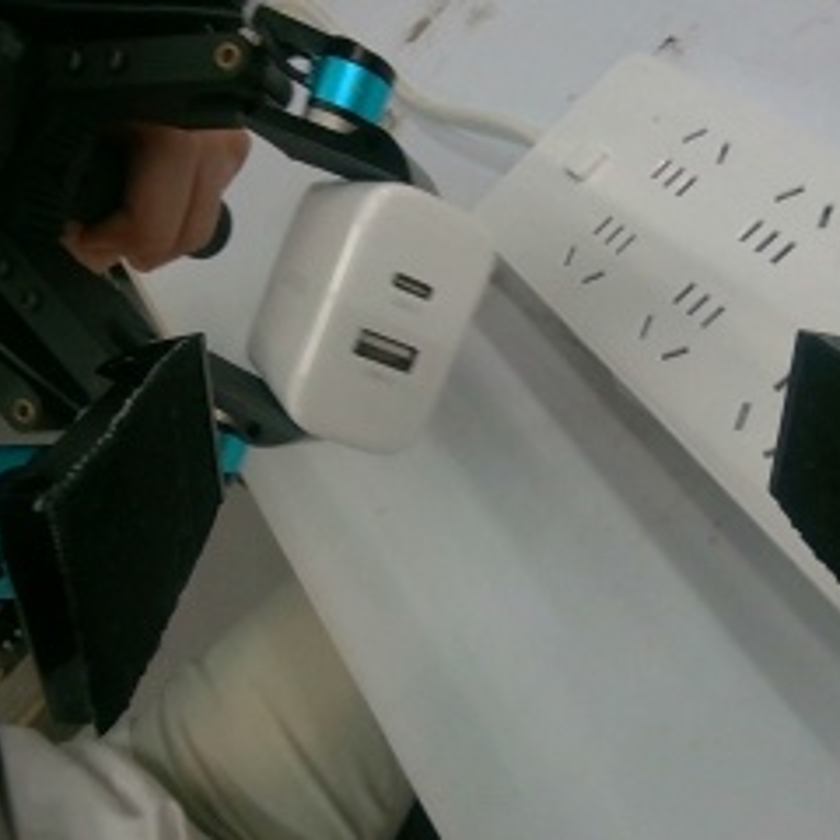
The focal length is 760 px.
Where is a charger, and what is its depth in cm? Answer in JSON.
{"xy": [372, 323], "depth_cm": 13.8}
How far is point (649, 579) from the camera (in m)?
0.22
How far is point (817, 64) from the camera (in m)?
0.26
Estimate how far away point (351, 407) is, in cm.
14.1
